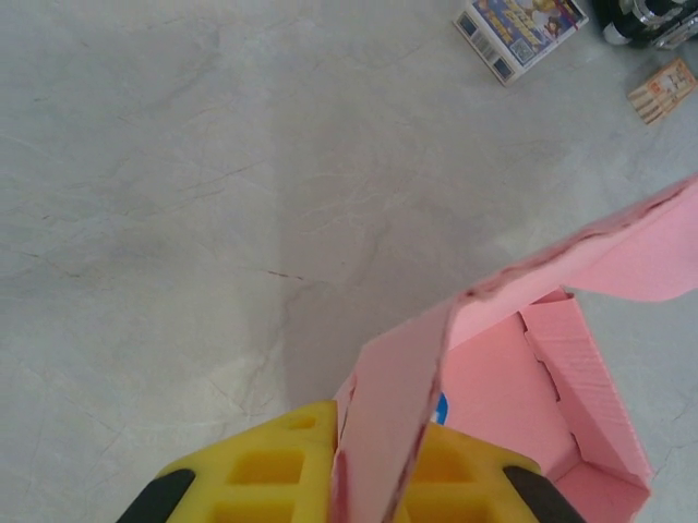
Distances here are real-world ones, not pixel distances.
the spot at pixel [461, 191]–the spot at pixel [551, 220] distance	7 centimeters
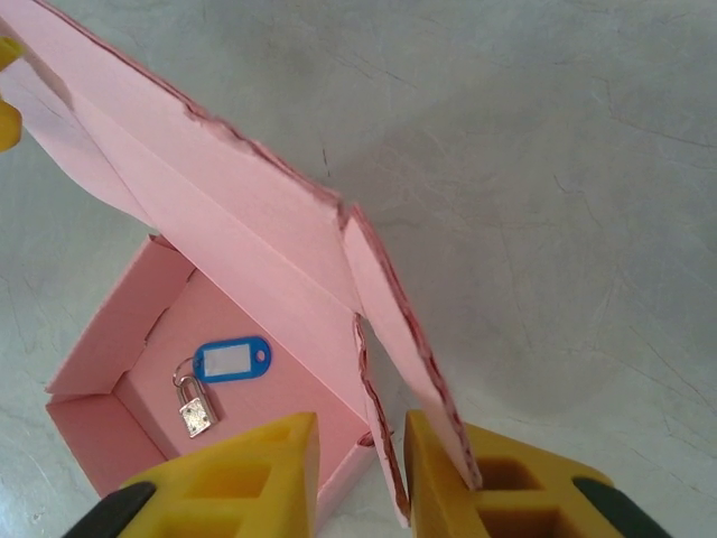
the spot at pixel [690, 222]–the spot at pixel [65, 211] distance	37 centimeters
